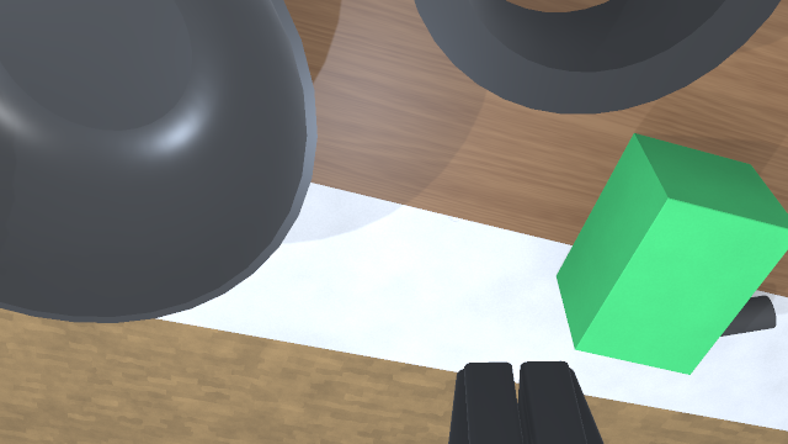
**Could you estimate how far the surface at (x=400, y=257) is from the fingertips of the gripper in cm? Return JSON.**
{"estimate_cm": 20.2}

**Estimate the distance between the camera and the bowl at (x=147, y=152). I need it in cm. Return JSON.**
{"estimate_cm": 26.2}

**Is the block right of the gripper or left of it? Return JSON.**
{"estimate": "right"}

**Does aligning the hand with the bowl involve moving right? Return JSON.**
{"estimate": false}

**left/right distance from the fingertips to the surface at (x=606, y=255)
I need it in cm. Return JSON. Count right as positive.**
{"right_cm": 5.7}

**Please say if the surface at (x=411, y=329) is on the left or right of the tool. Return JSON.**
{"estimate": "left"}

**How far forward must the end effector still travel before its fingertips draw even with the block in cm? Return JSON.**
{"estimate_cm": 12.7}

